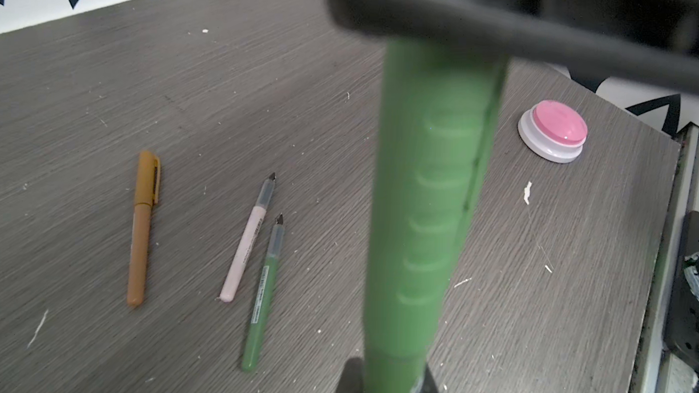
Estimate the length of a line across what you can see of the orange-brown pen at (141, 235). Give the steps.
Physical size ≈ 13.5 cm
Edges: (134, 307), (150, 152)
Size in pixels = √((150 - 134)² + (307 - 152)²) = 156 px
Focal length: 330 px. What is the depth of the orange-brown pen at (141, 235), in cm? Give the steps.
Distance from the camera = focal length · physical size / size in pixels = 330 · 13.5 / 156 = 28.6 cm
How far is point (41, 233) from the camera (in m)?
0.267
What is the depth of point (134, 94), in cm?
36.6
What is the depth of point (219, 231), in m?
0.296
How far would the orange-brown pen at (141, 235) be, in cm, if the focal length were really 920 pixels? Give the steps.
Distance from the camera = focal length · physical size / size in pixels = 920 · 13.5 / 156 = 79.6 cm
